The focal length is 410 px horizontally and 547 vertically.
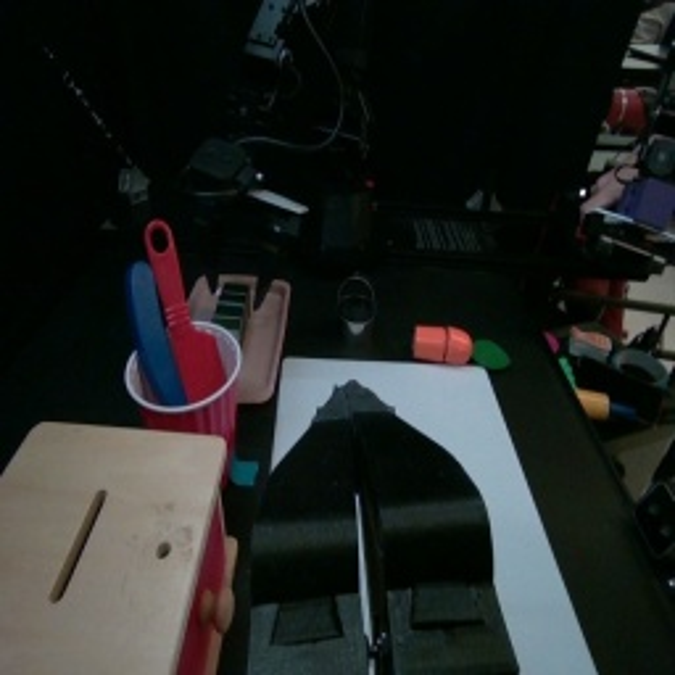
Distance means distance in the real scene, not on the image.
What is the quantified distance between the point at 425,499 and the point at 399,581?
1.4 centimetres

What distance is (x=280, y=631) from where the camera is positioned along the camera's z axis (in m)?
0.072

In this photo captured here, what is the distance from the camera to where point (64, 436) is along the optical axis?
29.2 centimetres

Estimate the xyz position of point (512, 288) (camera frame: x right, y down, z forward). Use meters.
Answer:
(0.308, -0.074, 0.714)

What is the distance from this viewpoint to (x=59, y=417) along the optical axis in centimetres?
48.5

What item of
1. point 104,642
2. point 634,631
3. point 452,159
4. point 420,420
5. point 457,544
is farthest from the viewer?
point 452,159

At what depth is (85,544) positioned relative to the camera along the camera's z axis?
24.4 centimetres

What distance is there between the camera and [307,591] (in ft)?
0.237

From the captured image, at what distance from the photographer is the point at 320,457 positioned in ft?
0.333

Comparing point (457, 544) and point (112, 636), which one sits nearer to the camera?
point (457, 544)

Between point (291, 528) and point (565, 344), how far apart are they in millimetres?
945

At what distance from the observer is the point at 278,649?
72mm

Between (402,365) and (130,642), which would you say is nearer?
(130,642)

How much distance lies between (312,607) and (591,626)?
1.333 ft

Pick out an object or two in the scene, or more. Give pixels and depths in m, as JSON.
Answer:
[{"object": "white board", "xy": [502, 502], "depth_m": 0.441}]

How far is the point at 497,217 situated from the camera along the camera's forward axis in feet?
2.926

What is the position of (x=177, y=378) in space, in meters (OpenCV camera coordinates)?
(-0.141, 0.022, 0.357)

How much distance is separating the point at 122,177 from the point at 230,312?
0.473m
